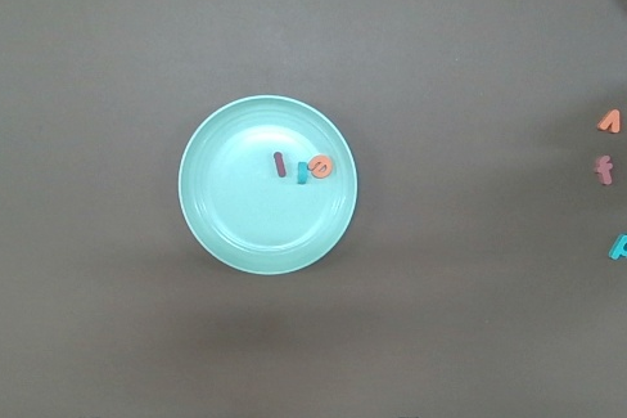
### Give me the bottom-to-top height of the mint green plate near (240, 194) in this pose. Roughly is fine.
19 millimetres

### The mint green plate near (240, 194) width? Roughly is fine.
196 millimetres

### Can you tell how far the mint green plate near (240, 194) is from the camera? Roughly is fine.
570 millimetres

